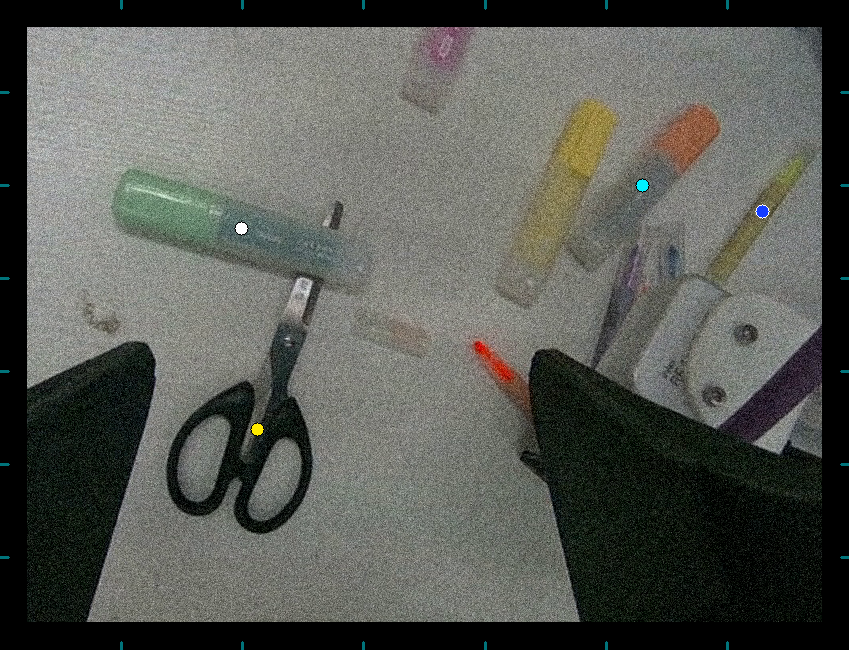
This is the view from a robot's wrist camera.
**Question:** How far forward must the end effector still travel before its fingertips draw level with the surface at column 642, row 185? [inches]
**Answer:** 7.0

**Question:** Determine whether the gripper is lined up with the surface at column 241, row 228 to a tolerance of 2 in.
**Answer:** No

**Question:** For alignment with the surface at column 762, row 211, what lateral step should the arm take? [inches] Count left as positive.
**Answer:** -9.7

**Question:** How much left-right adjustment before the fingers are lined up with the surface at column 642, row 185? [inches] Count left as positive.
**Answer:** -6.2

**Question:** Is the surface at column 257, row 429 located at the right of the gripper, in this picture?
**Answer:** No

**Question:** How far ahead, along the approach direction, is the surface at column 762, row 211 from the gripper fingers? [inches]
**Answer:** 7.5

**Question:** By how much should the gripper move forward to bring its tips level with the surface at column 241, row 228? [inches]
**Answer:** 4.4

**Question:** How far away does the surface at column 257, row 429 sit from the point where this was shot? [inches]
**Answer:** 11.2

